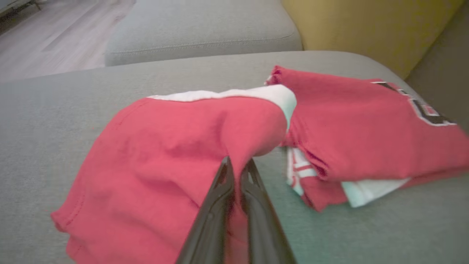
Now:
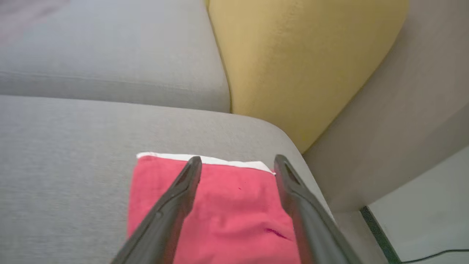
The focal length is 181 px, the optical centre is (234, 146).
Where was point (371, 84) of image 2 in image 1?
out of view
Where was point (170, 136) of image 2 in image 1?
[265, 69]
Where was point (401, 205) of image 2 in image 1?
out of view
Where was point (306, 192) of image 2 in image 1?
on the gripper
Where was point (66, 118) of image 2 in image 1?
[178, 67]
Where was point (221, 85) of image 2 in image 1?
[293, 30]
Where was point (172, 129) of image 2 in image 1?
[264, 65]
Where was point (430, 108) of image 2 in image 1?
out of view
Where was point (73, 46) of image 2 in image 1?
[160, 22]
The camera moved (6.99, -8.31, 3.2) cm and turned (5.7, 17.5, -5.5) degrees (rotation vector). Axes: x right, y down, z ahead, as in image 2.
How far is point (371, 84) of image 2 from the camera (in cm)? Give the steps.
Match in image 1: out of view, so can't triangulate
Depth ≈ 47.1 cm
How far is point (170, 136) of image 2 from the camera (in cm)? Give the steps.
Match in image 1: (265, 69)
Lens distortion: small
Without the rotation = (265, 69) rotated by (-5.7, -17.5, 5.5) degrees = (215, 91)
Parallax in x = 215 - 170 = 45 px
Pixels from centre = 215 - 234 = -19 px
Depth = (focal length · move right - pixels from centre · move ahead) / parallax = (181 · 6.99 - (-19) · 3.2) / 45 = (1265.19 - (-60.8)) / 45 = 1325.99 / 45 = 29.5 cm
